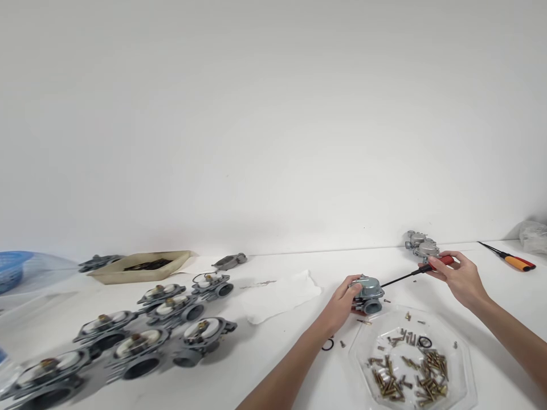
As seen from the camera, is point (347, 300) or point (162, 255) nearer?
point (347, 300)

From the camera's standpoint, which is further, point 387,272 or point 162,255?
point 162,255

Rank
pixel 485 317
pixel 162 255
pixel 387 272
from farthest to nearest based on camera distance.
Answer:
pixel 162 255
pixel 387 272
pixel 485 317

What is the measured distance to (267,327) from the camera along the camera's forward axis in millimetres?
416

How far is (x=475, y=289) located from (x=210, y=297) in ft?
1.89

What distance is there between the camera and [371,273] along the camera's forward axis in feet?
1.54

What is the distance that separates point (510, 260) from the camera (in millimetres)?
314

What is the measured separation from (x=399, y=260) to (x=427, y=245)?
11.5cm

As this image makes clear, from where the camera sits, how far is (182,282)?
71.3 centimetres

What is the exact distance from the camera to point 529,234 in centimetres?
32.4

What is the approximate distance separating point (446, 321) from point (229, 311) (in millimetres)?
473

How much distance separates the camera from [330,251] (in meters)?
0.67

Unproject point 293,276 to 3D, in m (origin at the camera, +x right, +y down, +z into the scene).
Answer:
(0.054, 0.276, 0.567)

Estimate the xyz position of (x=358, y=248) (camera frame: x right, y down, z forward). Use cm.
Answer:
(30.0, 22.5, 64.4)

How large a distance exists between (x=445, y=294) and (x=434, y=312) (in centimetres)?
7.2

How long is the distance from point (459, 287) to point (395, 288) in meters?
0.19

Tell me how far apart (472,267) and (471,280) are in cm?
3.7

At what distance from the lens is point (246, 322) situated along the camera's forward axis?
44.8 centimetres

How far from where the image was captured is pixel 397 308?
32.5cm

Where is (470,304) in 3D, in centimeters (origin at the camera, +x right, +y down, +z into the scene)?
(31.5, 23.7, 20.3)

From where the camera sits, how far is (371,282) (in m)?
0.34

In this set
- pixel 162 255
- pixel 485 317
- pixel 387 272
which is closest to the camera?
pixel 485 317
